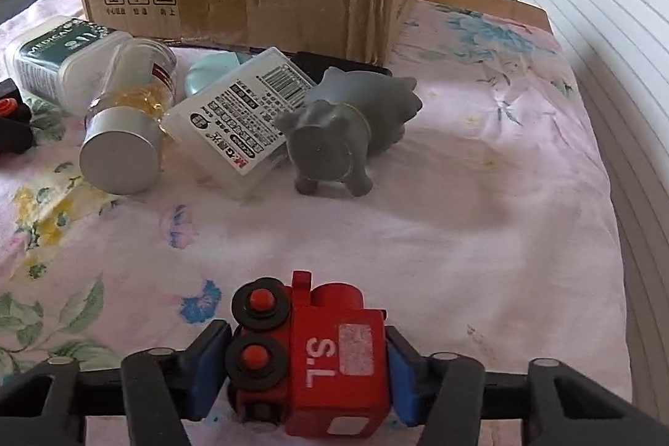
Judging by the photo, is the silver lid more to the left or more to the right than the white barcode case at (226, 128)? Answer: left
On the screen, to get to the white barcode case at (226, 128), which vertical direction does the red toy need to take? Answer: up
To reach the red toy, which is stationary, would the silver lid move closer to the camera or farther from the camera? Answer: closer
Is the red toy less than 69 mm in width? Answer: yes
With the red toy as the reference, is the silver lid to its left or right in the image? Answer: left
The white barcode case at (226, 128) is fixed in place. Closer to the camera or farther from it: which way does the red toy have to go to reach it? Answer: farther
